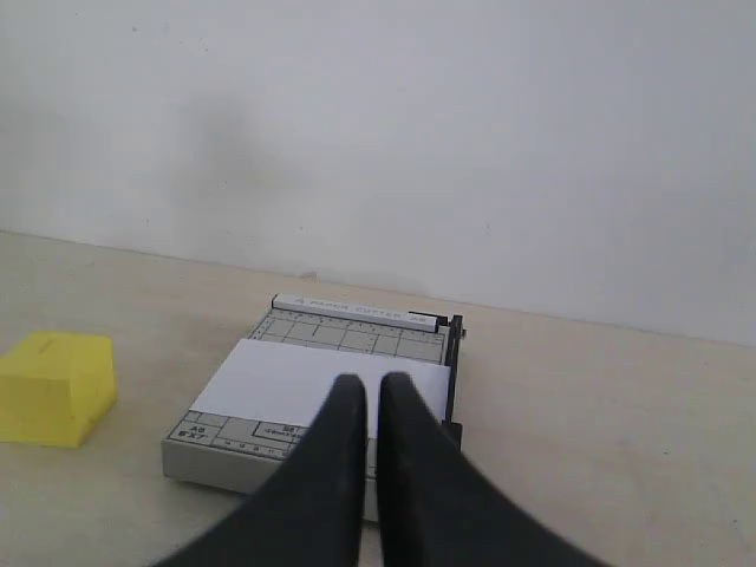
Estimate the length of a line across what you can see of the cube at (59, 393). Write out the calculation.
Actual size ≈ 8.6 cm
Endpoints: (59, 332), (59, 447)
Apparent size = 447 − 332 = 115 px
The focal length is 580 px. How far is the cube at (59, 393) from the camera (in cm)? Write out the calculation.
Distance = focal length × actual size / apparent size = 580 × 8.6 / 115 = 43.4 cm
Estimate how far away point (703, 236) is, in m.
0.618
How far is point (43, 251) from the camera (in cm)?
76.9
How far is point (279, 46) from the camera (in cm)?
63.7
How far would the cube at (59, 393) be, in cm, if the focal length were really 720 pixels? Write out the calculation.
Distance = focal length × actual size / apparent size = 720 × 8.6 / 115 = 53.8 cm
